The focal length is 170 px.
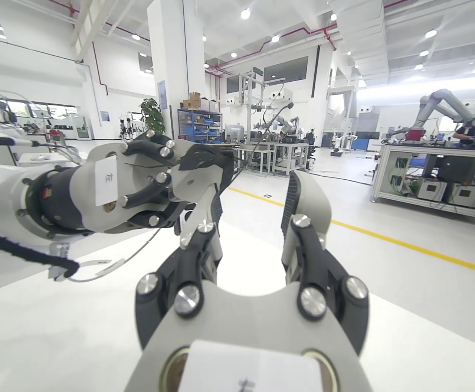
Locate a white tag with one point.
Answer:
(112,267)

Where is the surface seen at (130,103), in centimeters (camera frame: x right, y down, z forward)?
(-431.0, -286.9, 588.2)

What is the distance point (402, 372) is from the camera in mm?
257

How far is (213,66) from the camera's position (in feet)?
21.66

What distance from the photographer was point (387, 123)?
5.42m

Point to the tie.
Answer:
[238, 171]

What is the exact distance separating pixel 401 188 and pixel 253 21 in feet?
17.99

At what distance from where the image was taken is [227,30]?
4.97 meters

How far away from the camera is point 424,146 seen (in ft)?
7.86

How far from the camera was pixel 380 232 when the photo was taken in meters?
1.84

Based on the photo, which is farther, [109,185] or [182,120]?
[182,120]

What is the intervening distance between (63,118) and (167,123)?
3.23 m

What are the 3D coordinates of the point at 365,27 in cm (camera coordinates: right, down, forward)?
(268.1, -366.8, 390.6)

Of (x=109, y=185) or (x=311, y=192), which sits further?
(x=109, y=185)

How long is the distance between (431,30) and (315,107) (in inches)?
119.70

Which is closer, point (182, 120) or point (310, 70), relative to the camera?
point (182, 120)

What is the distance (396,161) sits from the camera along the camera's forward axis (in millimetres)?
2500

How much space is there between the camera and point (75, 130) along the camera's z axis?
5.09 meters

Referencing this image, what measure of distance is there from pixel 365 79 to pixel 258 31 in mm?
3932
